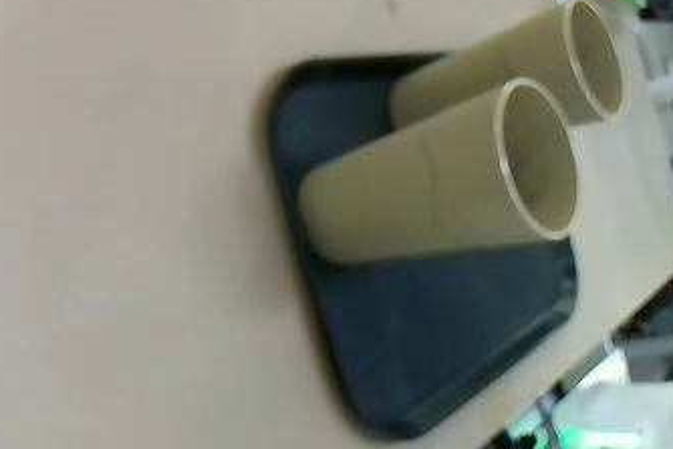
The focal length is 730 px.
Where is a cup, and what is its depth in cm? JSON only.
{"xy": [482, 176], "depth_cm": 35.3}
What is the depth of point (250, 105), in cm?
43.3
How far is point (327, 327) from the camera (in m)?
0.439
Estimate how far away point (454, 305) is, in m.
0.557
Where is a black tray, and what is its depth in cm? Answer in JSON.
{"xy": [420, 329], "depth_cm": 52.1}
